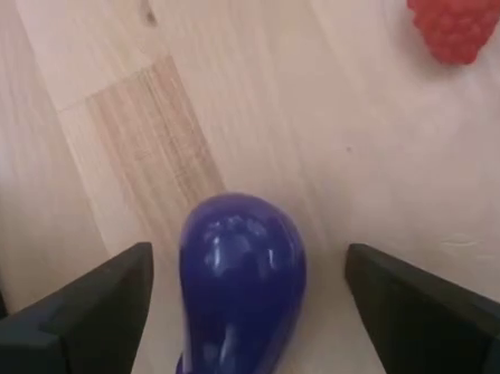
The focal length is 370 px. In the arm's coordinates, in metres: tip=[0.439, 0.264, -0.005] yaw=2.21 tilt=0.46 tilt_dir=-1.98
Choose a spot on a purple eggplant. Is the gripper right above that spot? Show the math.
Purple eggplant: pixel (238, 284)
Spot straight below the gripper: (259, 261)
Error right in the picture ≈ -0.002 m
Error up in the picture ≈ -0.003 m
Picture right, in the arm's axes = (cos(yaw), sin(yaw)) = (cos(2.21), sin(2.21)) = (-0.597, 0.803)
Picture up, in the arm's axes = (-sin(yaw), cos(yaw)) = (-0.803, -0.597)
Move = error right × picture right + error up × picture up = -0.002 × (-0.597, 0.803) + (-0.003) × (-0.803, -0.597) = (0.004, 0.000) m
Goal = tip + move = (0.439, 0.264) + (0.004, 0.000) = (0.443, 0.264) m
Distance to move = √(0.004² + 0.000²) = 0.004 m
Lined up (within 0.02 m)? 0.004 < 0.02, so yes
